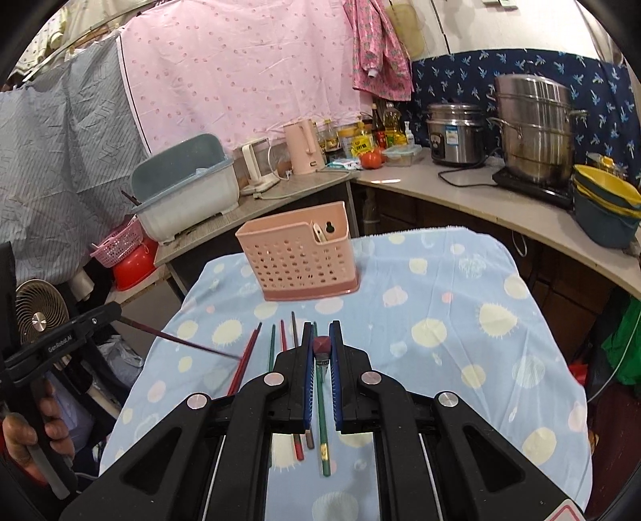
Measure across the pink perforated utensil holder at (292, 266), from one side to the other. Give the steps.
True span: about 16.0 cm
Opposite edges: (288, 212), (306, 299)
Span in pixels = sqrt((306 - 288)^2 + (299 - 212)^2) = 89 px
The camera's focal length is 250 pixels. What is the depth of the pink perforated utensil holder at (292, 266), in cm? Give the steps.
Distance from the camera = focal length * true span / span in pixels = 250 * 16.0 / 89 = 44.9 cm
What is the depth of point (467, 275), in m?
0.37
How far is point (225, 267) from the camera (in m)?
0.61
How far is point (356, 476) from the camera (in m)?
0.19
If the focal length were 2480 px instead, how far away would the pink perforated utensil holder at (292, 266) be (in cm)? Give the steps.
Distance from the camera = focal length * true span / span in pixels = 2480 * 16.0 / 89 = 445.8 cm
